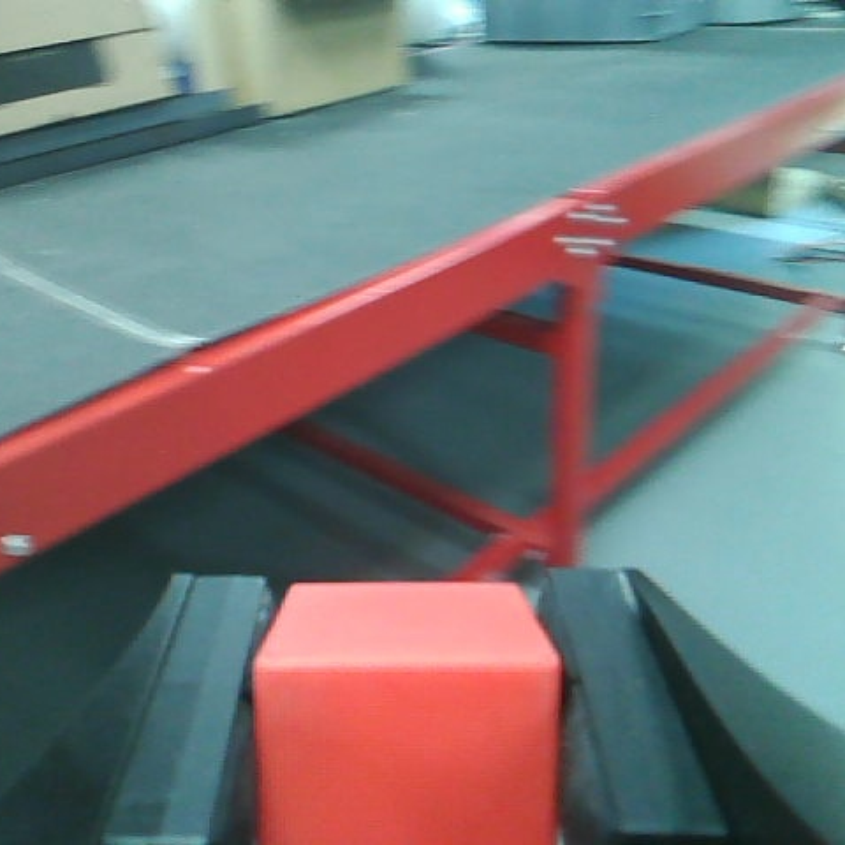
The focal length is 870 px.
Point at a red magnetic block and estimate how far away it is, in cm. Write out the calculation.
Location: (409, 696)
Edges: (256, 713), (558, 713)
Size in pixels = 558 - 256 = 302 px
Actual size ≈ 3.4 cm
Depth = focal length × actual size / size in pixels = 870 × 3.4 / 302 = 9.8 cm
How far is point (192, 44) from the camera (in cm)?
154.9
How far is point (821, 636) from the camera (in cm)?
144.2
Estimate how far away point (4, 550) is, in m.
0.693
